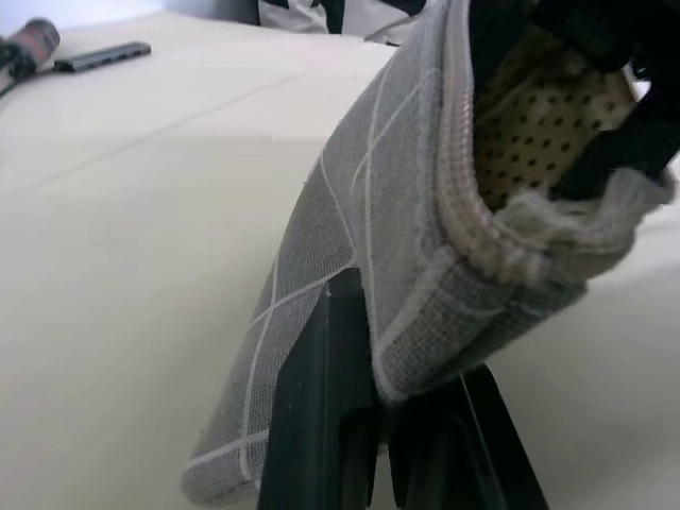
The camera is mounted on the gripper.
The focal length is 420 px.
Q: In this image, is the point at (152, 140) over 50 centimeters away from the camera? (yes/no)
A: no
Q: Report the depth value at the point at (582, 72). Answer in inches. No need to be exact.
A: 5 inches
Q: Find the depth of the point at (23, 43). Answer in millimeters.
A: 358 millimeters
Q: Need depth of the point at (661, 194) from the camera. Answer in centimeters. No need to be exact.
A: 8 centimeters
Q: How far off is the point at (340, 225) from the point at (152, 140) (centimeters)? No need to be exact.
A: 24 centimeters
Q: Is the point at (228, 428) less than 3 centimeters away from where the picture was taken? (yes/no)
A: no
